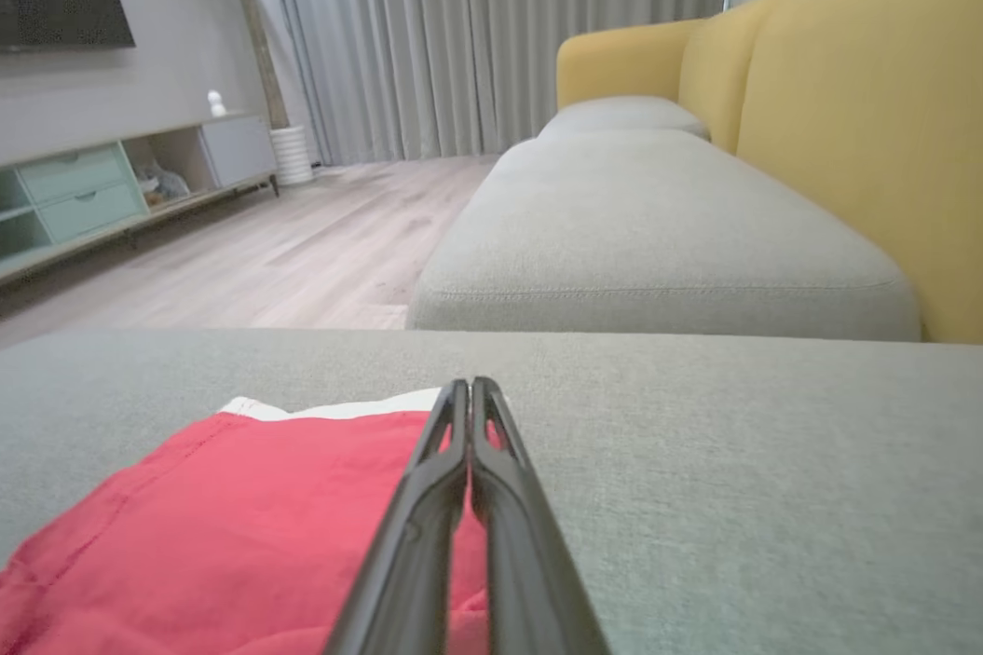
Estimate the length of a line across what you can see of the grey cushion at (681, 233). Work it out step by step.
Real size ≈ 50.8 cm
Edge pixels: (450, 228), (863, 237)
Size in the image = √((863 - 450)² + (237 - 228)²) = 413 px
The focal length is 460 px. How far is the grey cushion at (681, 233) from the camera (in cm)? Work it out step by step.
Distance from the camera = focal length · real size / size in the image = 460 · 50.8 / 413 = 56.6 cm
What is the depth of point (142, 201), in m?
2.015
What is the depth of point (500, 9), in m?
3.006
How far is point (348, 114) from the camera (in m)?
3.595
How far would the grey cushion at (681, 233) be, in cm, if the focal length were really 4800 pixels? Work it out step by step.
Distance from the camera = focal length · real size / size in the image = 4800 · 50.8 / 413 = 590.4 cm
